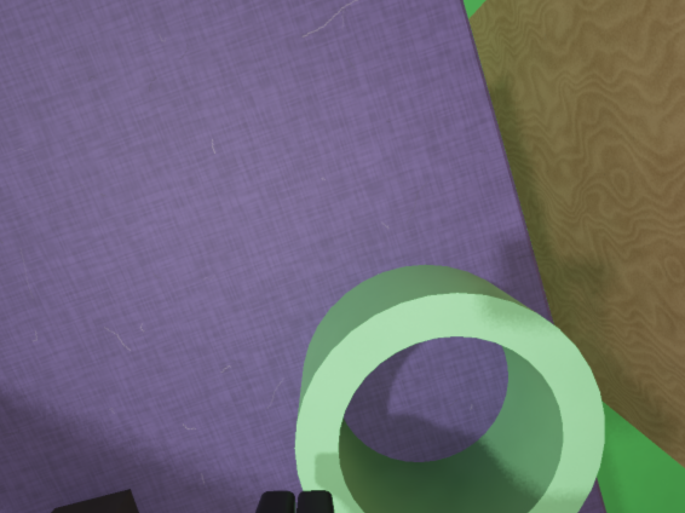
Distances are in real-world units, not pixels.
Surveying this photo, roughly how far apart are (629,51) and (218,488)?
586 millimetres

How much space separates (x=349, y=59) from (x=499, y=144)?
0.226 ft

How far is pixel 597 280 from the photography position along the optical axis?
76.6 cm

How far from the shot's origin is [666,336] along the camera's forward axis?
2.083 ft

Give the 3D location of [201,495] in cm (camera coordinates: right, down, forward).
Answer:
(-6.3, 10.7, 21.0)

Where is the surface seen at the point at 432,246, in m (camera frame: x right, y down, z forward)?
(0.038, -0.004, 0.194)

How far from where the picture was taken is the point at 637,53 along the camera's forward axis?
506mm

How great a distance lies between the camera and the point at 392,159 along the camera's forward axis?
188 millimetres

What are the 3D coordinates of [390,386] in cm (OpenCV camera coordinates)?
(2.1, 5.7, 20.4)

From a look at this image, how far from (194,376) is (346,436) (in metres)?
0.069

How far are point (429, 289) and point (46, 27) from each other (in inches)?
6.77

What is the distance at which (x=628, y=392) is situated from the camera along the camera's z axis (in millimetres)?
794

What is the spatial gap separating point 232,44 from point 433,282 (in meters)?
0.118

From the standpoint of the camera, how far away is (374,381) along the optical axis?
204 mm

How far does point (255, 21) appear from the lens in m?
0.177

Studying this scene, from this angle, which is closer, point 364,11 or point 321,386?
point 321,386

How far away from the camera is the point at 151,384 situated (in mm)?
200

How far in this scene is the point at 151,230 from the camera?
7.45 inches

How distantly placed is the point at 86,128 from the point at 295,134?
81mm
